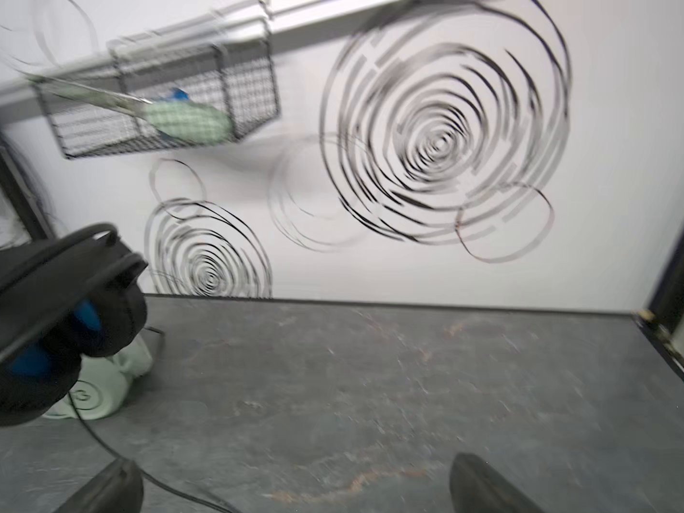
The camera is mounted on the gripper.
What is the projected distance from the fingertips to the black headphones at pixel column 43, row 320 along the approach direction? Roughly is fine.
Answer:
3 in
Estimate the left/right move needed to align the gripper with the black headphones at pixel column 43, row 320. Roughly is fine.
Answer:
left by 5 in
